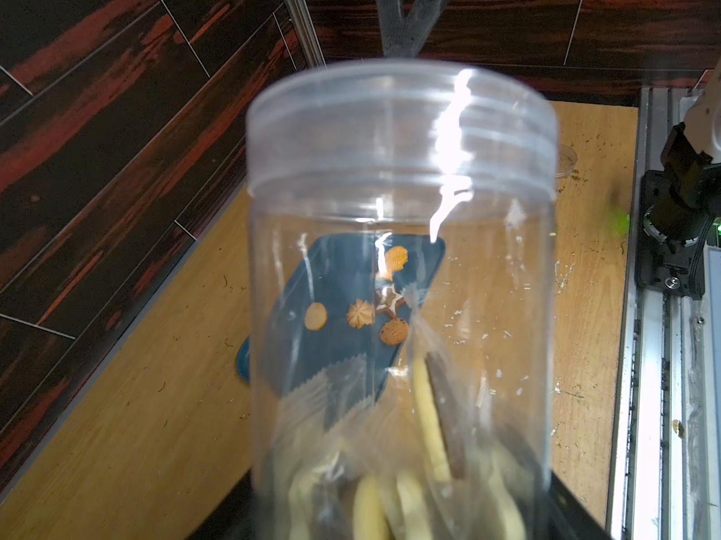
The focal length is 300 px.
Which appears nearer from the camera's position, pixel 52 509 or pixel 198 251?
pixel 52 509

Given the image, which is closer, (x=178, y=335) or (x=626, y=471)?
(x=626, y=471)

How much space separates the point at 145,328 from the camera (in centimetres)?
54.7

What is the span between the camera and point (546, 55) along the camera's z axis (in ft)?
1.81

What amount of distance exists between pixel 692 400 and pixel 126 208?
792 millimetres

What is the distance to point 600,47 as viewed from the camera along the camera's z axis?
0.51 metres

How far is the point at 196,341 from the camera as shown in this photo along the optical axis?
0.51 m

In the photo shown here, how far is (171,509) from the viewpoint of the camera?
39.5 cm

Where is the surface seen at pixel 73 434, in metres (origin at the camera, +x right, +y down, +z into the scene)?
(-0.409, 0.222, 0.485)

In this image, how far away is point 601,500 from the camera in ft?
0.92

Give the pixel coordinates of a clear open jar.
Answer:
[400,155]

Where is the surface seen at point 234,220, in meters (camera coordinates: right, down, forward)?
(-0.241, -0.089, 0.624)

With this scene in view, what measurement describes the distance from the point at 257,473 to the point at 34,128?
0.54 metres

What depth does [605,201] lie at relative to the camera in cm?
43.4

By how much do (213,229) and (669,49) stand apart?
2.852ft

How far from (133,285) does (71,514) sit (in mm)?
297

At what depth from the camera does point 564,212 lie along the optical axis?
44.5 cm

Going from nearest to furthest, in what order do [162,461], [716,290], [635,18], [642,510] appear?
[642,510] < [716,290] < [162,461] < [635,18]
